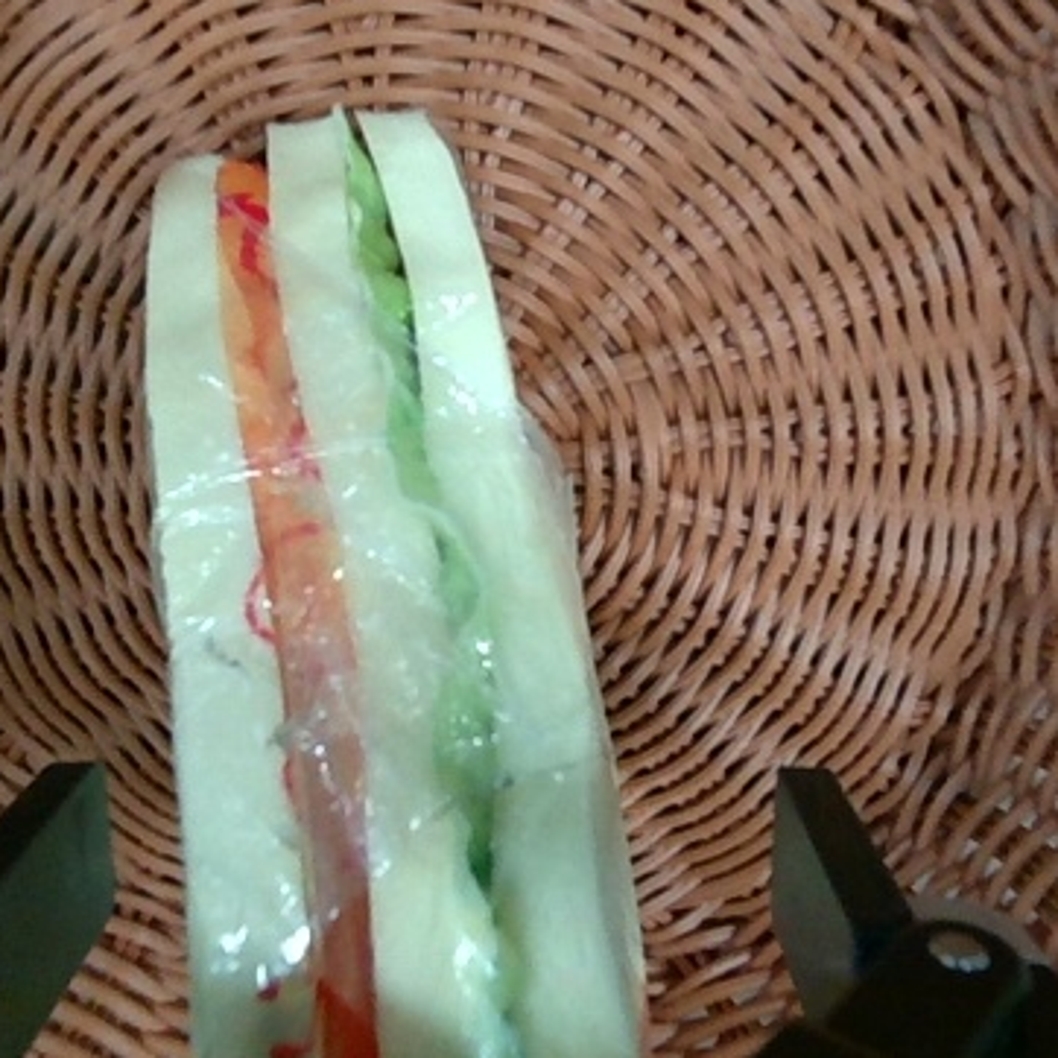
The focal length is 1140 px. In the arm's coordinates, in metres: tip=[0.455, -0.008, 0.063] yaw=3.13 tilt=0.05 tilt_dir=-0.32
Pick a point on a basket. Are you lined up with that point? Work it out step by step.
Basket: at (892, 68)
Where the gripper would land: (449, 784)
Error right in the picture ≈ 0.072 m
Error up in the picture ≈ 0.106 m
Picture right, in the arm's axes = (cos(yaw), sin(yaw)) = (cos(3.13), sin(3.13)) = (-1.000, 0.012)
Picture up, in the arm's axes = (-sin(yaw), cos(yaw)) = (-0.012, -1.000)
Move = error right × picture right + error up × picture up = 0.072 × (-1.000, 0.012) + 0.106 × (-0.012, -1.000) = (-0.073, -0.105) m
New position = tip + move = (0.455, -0.008) + (-0.073, -0.105) = (0.382, -0.113) m
Length of the move = √((-0.073)² + (-0.105)²) = 0.128 m
Lined up (within 0.02 m)? 0.128 ≥ 0.02, so no
